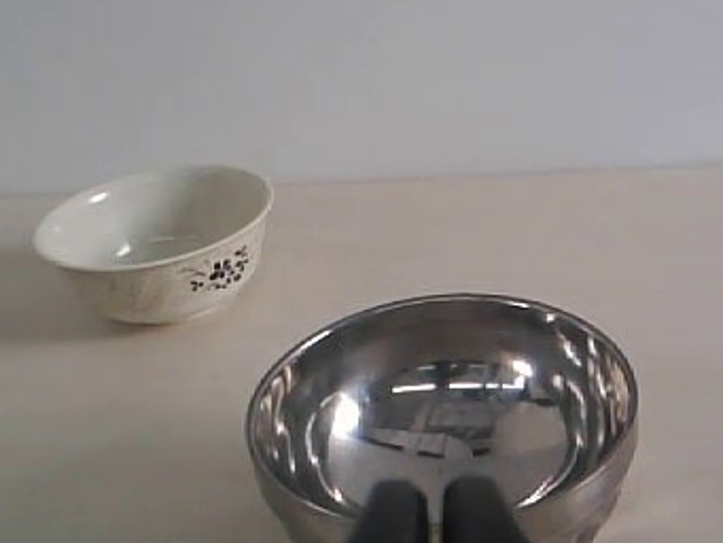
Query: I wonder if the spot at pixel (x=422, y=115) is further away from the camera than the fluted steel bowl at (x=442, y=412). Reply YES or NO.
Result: YES
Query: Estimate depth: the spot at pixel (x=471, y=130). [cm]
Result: 69.2 cm
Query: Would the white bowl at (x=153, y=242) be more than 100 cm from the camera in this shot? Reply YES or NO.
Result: NO
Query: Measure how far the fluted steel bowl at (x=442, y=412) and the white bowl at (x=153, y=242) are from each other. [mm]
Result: 277 mm
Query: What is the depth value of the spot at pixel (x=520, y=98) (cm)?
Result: 67.5 cm
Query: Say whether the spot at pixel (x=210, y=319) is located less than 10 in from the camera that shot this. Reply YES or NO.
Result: NO
